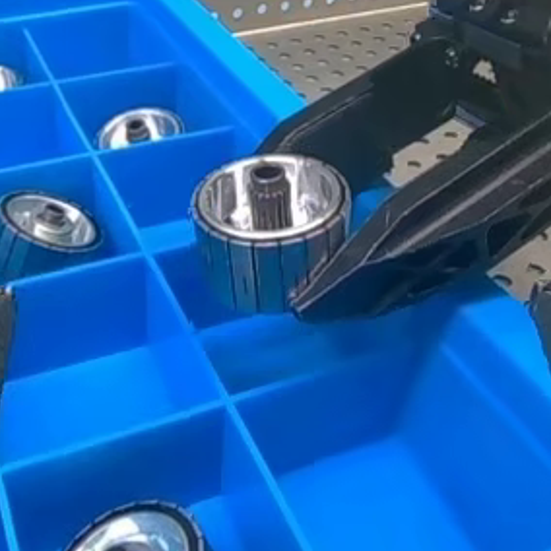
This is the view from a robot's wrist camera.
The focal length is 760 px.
The width of the metal roller at (270, 214) is 0.032 m.
The camera sees the metal roller at (270, 214) at a depth of 0.165 m.
